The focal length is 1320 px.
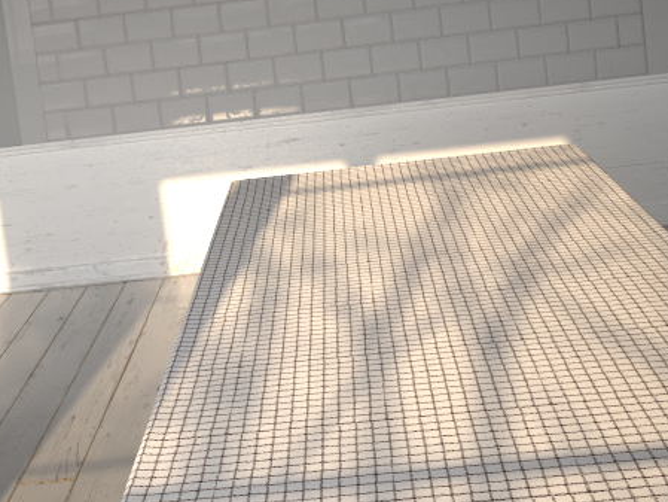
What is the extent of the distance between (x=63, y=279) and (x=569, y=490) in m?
4.21

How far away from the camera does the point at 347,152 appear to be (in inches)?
207

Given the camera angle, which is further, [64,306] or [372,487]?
[64,306]

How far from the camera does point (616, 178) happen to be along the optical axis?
209 inches

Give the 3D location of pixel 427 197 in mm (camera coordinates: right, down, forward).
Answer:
(191, -111, 2729)

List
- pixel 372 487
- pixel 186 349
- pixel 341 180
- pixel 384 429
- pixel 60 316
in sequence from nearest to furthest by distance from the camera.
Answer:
1. pixel 372 487
2. pixel 384 429
3. pixel 186 349
4. pixel 341 180
5. pixel 60 316

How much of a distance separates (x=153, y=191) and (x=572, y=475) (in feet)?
13.2

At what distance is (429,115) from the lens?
5.23 meters

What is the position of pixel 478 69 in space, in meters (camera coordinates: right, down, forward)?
(0.57, -0.71, 5.16)

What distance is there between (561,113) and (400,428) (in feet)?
12.5

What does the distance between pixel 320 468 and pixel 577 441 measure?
0.93 ft

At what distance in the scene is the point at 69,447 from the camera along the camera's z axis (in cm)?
374

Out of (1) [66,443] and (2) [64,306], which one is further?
(2) [64,306]

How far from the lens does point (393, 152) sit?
5.27 meters

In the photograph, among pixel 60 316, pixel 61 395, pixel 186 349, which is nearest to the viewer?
pixel 186 349

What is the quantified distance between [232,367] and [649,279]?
2.14 feet

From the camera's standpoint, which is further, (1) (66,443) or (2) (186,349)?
(1) (66,443)

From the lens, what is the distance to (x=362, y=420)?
5.36 feet

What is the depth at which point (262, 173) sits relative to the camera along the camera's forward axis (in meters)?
5.29

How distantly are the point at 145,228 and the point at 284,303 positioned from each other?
3301mm

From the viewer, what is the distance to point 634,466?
1444 millimetres

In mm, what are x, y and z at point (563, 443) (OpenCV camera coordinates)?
(248, 205, 1517)

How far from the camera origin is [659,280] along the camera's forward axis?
2.04 m
